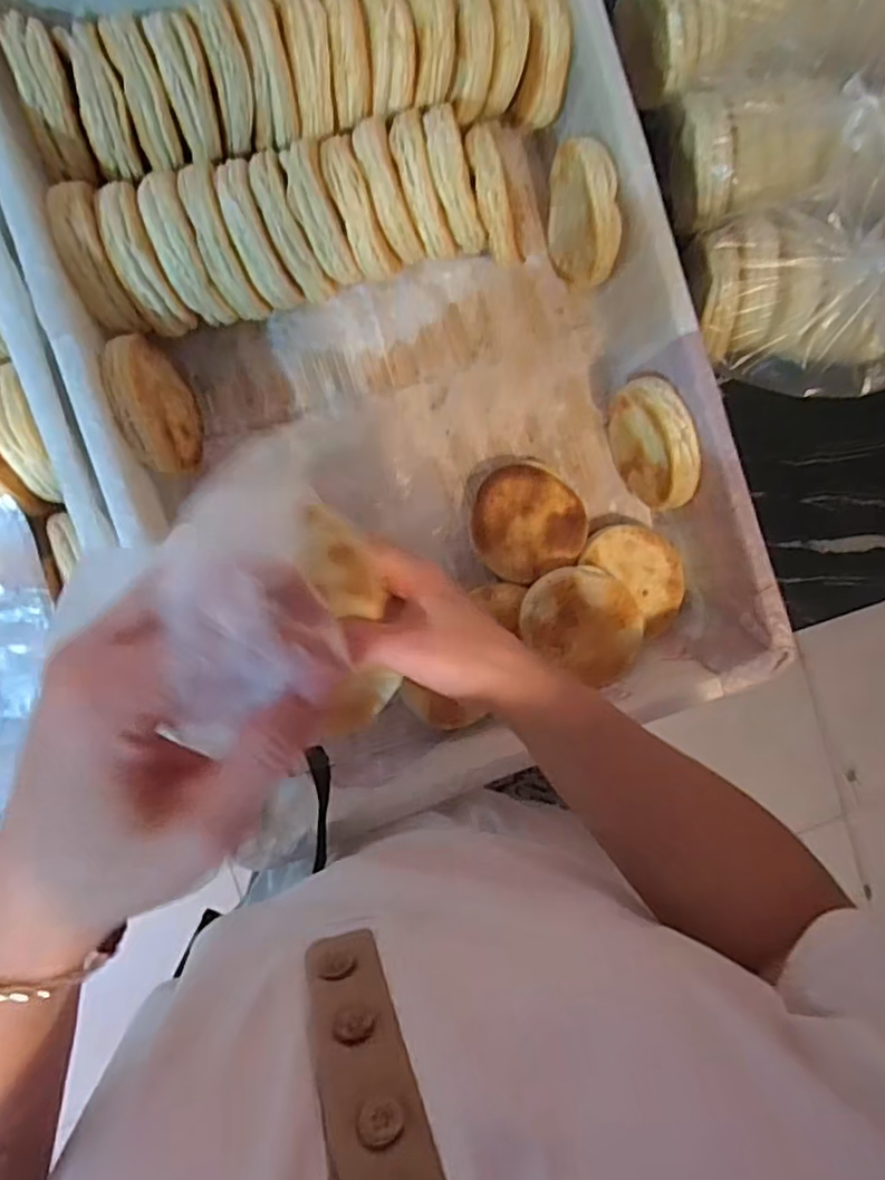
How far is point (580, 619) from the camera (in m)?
0.52
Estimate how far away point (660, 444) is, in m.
0.51
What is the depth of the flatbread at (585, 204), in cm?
51.0
